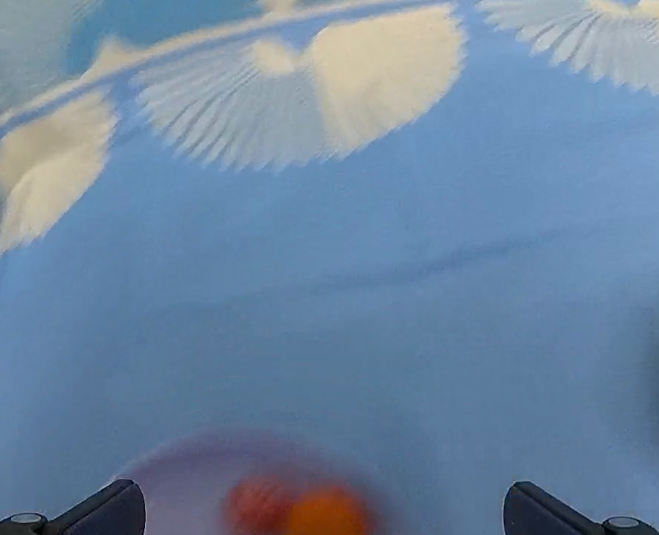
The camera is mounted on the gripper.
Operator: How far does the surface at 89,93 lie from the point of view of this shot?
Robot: 438 millimeters
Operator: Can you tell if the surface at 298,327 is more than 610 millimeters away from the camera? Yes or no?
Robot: No
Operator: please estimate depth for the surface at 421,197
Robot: 341 millimeters
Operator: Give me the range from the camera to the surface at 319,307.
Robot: 314 millimeters
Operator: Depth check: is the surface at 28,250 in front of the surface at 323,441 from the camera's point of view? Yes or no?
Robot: No
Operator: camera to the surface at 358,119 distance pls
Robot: 390 millimeters
